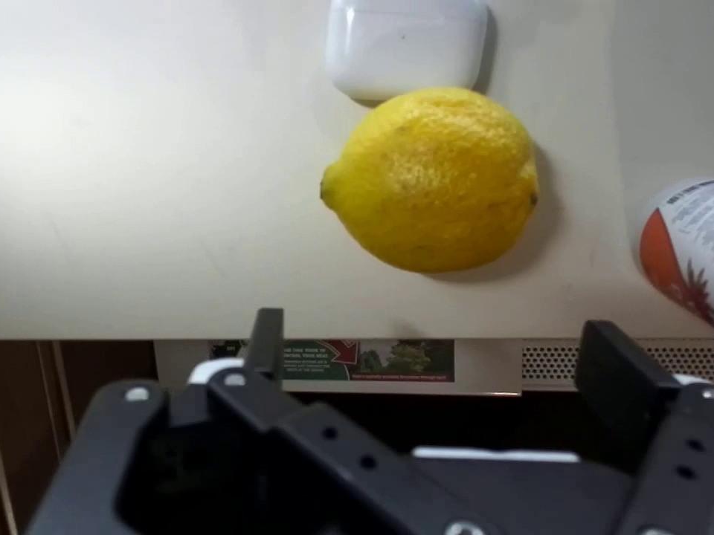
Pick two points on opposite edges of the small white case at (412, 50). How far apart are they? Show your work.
True span ~ 5.9 cm
Opposite edges: (326, 50), (482, 50)
Apparent span = 482 - 326 = 156 px
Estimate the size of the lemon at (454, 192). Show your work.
True span ~ 6.7 cm
Opposite edges: (359, 125), (517, 237)
Apparent span = sqrt((517 - 359)**2 + (237 - 125)**2) = 194 px
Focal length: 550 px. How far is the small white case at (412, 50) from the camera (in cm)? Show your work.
Distance from the camera = focal length * true span / apparent span = 550 * 5.9 / 156 = 20.8 cm
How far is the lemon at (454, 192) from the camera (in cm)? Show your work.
Distance from the camera = focal length * true span / apparent span = 550 * 6.7 / 194 = 19.0 cm
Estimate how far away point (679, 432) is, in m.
0.095
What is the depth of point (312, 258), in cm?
24.8
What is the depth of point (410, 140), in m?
0.177
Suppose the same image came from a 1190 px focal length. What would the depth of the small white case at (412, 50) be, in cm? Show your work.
Distance from the camera = focal length * true span / apparent span = 1190 * 5.9 / 156 = 45.0 cm
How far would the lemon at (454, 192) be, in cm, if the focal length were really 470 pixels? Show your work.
Distance from the camera = focal length * true span / apparent span = 470 * 6.7 / 194 = 16.2 cm
